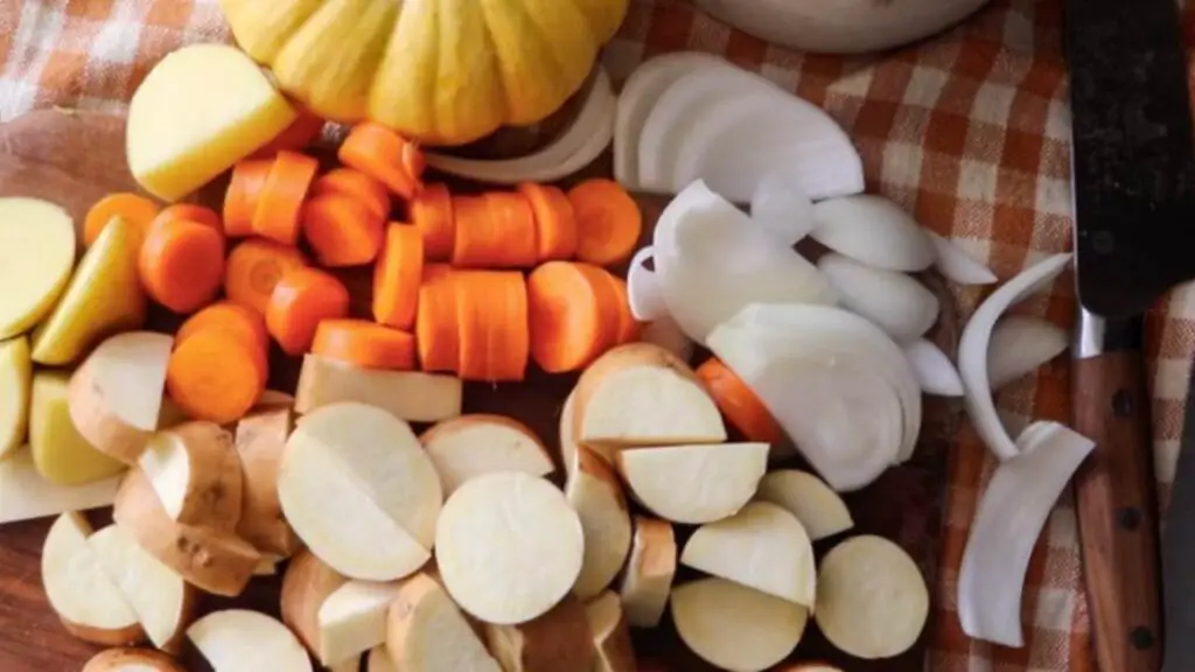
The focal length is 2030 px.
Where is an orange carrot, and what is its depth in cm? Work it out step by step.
Pixel: (570, 315)
Edge pixels: (566, 371), (571, 261)
Span in pixels = √((571 - 566)² + (371 - 261)²) = 110 px
Actual span ≈ 3.6 cm
Depth = focal length · actual span / span in pixels = 2030 · 3.6 / 110 = 66.4 cm
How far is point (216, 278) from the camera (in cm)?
66.5
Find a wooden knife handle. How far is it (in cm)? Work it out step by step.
Pixel: (1117, 513)
Edge pixels: (1108, 352), (1130, 671)
Span in pixels = √((1130 - 1108)² + (671 - 352)²) = 320 px
Actual span ≈ 10.3 cm
Depth = focal length · actual span / span in pixels = 2030 · 10.3 / 320 = 65.3 cm
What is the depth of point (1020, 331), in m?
0.68
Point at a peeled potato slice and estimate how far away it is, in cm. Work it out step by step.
Pixel: (508, 546)
Edge pixels: (508, 623), (509, 471)
Span in pixels = √((509 - 508)² + (623 - 471)²) = 152 px
Actual span ≈ 4.6 cm
Depth = focal length · actual span / span in pixels = 2030 · 4.6 / 152 = 61.4 cm
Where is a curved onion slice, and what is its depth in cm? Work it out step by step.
Pixel: (1013, 530)
Edge pixels: (973, 635), (1054, 422)
Span in pixels = √((1054 - 973)² + (635 - 422)²) = 228 px
Actual span ≈ 7.5 cm
Depth = focal length · actual span / span in pixels = 2030 · 7.5 / 228 = 66.8 cm
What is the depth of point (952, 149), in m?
0.70
